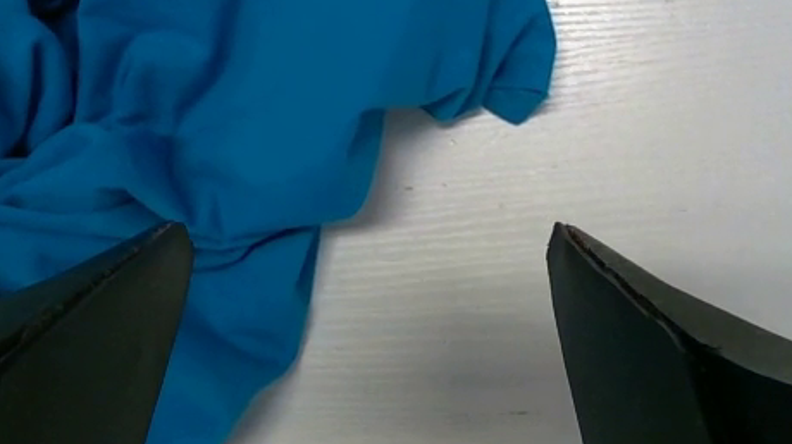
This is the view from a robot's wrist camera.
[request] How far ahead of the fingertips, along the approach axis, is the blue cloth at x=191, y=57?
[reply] 0.113 meters ahead.
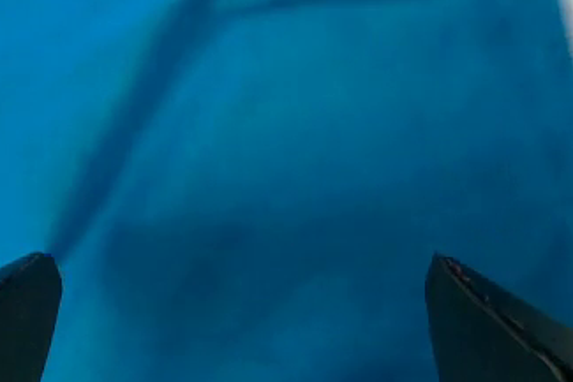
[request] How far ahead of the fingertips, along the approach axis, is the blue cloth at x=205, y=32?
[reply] 0.043 meters ahead.
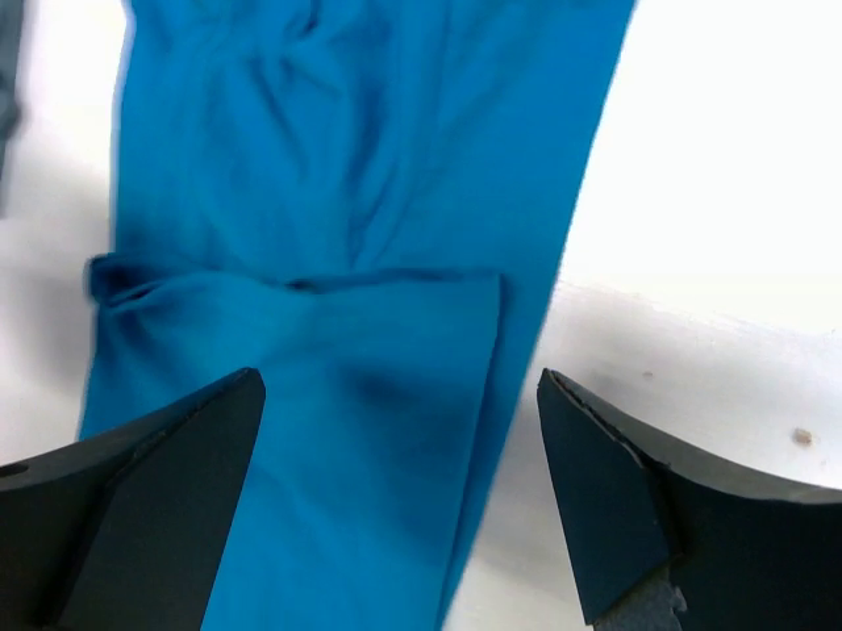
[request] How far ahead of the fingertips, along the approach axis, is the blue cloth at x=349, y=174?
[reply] 0.112 meters ahead.
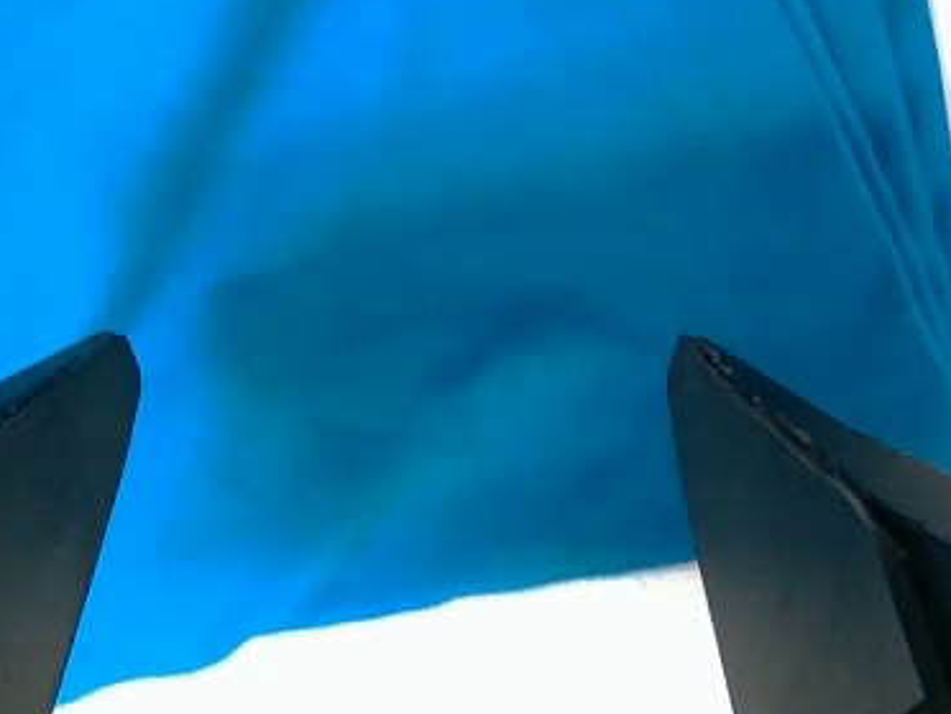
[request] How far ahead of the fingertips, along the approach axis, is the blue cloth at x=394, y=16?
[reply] 0.045 meters ahead.
